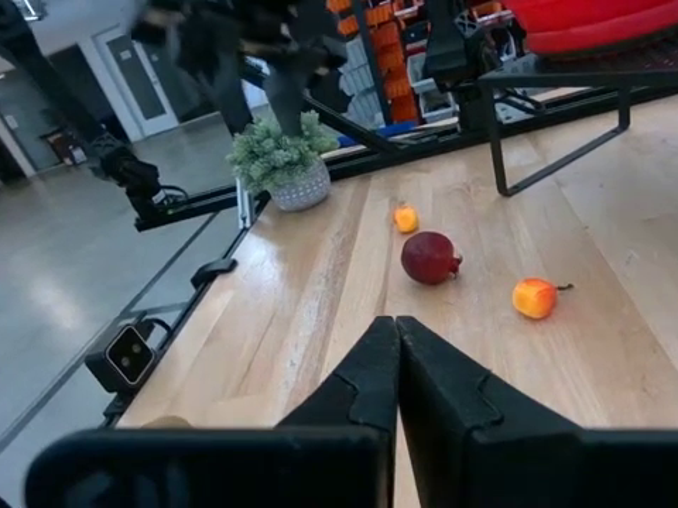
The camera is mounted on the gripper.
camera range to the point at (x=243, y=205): 71.4 cm
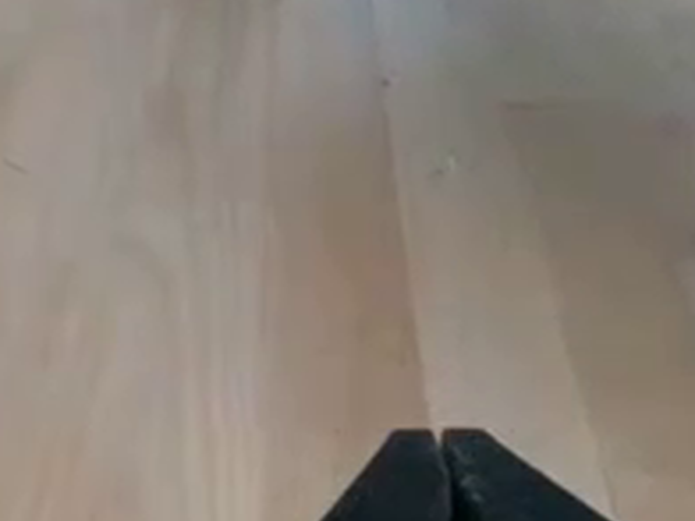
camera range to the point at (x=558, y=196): 41.6 cm
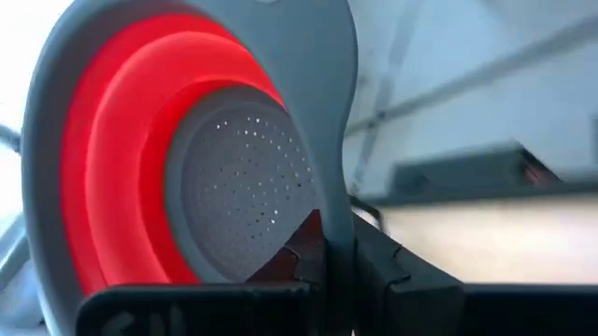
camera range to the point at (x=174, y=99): 17.3 cm
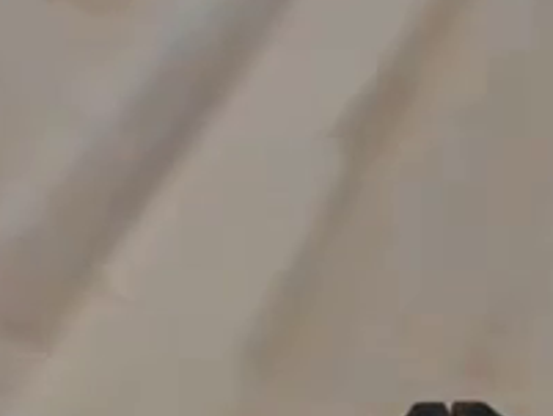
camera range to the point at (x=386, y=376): 22.3 cm
